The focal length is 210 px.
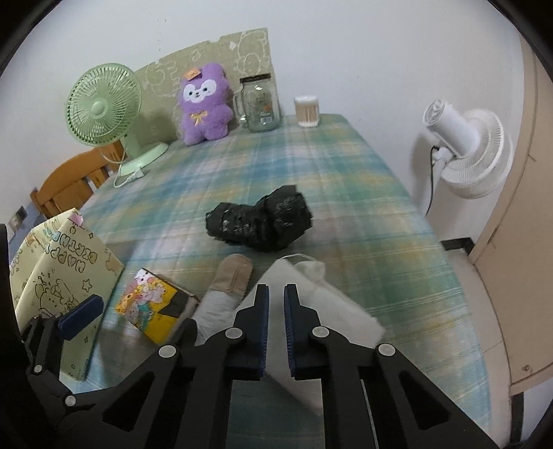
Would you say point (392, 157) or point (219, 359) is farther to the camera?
point (392, 157)

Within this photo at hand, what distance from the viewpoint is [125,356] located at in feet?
0.434

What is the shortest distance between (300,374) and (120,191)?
1.656ft

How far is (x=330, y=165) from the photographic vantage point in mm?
291

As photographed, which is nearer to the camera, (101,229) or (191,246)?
(191,246)

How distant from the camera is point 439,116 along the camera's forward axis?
12.65 inches

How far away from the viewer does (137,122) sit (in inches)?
19.87

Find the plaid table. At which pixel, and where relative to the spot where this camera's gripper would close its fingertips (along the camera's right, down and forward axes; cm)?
[311, 166], offset (5.2, -14.1, 16.7)

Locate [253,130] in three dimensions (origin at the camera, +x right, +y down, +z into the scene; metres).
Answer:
(-0.051, -0.251, 0.452)

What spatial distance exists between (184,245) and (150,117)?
55.5cm

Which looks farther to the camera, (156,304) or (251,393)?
(156,304)

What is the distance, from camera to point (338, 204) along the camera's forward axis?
0.748ft

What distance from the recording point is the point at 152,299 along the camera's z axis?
0.474ft

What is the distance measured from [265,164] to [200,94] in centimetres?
29.2

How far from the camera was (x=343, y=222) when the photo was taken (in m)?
0.206

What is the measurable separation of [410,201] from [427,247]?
0.071 metres

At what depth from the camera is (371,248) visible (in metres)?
0.178

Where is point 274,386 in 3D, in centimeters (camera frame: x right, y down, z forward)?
(0.0, 9.6, 11.4)
